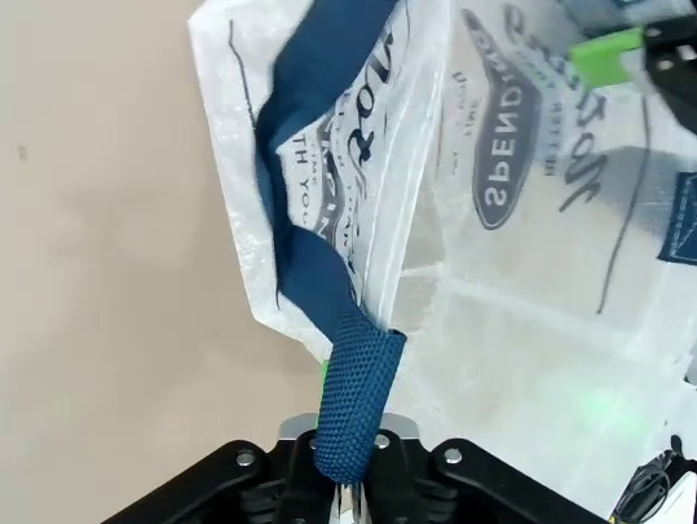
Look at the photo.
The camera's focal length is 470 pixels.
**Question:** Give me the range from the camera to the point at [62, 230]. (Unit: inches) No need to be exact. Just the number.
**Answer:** 12

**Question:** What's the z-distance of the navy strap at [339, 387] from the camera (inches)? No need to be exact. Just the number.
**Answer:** 4

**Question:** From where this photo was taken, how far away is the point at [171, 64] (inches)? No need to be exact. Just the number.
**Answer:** 13

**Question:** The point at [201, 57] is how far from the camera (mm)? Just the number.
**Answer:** 320

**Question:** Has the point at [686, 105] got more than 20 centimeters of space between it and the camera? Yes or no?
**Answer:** no

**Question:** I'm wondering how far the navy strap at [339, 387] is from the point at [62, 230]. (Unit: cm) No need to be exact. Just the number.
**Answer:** 30

